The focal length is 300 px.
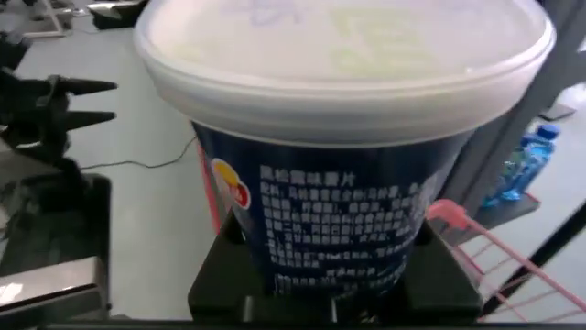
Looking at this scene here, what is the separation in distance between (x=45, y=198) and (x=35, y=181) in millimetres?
37

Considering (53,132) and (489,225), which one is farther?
(489,225)

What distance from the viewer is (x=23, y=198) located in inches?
20.71

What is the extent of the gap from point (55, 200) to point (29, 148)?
12.0 centimetres

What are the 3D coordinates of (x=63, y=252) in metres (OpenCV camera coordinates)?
(-0.371, 0.143, 0.489)

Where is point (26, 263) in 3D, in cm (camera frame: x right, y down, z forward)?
(-42.0, 15.7, 47.5)

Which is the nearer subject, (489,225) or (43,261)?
(43,261)

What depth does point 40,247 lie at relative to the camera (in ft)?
1.610

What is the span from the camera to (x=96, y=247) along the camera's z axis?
0.508 meters

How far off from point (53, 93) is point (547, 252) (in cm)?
87.0

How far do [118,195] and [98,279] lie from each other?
1.089m

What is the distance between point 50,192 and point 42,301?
0.182 m

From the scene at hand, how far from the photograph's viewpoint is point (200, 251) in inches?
46.83

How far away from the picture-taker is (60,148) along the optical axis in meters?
0.476

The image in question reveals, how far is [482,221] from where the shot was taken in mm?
666

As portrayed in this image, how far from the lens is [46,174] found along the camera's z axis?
0.497m

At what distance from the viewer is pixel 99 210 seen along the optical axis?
56.1 centimetres

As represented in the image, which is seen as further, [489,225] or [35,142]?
[489,225]

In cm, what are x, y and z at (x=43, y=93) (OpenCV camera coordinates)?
(-37.7, -10.9, 45.6)

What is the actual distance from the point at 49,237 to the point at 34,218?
5.9 cm

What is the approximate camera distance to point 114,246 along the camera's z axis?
1.220 m
